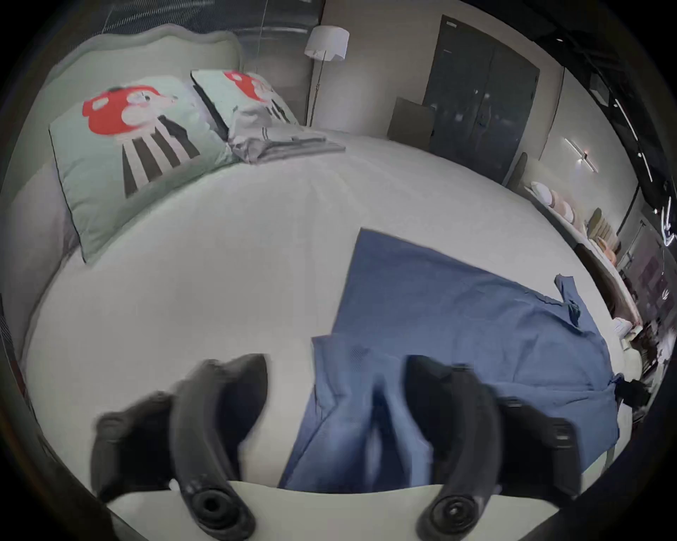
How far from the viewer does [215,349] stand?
0.134 meters

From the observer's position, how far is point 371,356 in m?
0.146

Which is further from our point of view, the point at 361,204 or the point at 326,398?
the point at 361,204

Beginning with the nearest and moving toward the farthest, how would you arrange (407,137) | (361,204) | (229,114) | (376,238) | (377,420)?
(377,420), (376,238), (361,204), (229,114), (407,137)

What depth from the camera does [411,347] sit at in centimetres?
15.6

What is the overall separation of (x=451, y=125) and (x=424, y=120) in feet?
2.961

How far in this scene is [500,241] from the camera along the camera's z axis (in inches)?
12.97

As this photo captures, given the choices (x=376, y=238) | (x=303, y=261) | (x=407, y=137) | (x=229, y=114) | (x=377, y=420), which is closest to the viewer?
(x=377, y=420)

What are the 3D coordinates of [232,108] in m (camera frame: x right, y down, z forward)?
(-0.329, -0.502, 0.429)

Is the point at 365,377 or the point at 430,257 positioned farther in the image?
the point at 430,257

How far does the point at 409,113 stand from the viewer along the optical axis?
4.304ft

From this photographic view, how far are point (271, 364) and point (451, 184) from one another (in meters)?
0.663

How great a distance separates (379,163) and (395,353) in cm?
53.4

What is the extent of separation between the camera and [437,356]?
151mm

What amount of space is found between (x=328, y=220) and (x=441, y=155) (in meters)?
2.647

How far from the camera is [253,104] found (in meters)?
0.443

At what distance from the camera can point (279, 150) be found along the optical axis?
1.488ft

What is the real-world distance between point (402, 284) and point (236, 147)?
1.629 ft

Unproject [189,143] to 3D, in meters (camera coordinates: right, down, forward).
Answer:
(-0.300, -0.254, 0.275)

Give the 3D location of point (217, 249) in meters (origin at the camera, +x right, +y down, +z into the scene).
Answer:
(-0.143, -0.025, 0.208)

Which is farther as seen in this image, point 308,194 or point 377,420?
point 308,194

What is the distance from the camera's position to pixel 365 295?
0.189 m
